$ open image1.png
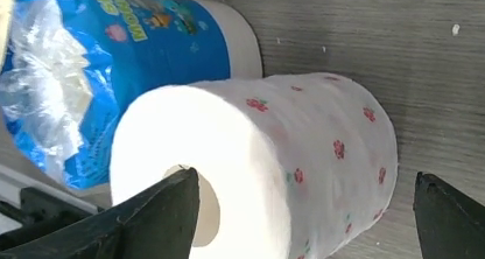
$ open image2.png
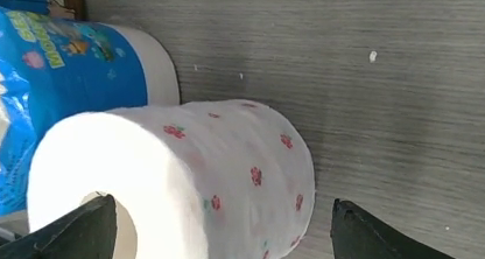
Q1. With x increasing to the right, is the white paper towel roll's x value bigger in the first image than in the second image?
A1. Yes.

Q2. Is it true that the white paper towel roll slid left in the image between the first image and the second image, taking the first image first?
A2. Yes.

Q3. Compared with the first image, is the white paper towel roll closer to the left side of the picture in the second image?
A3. Yes.

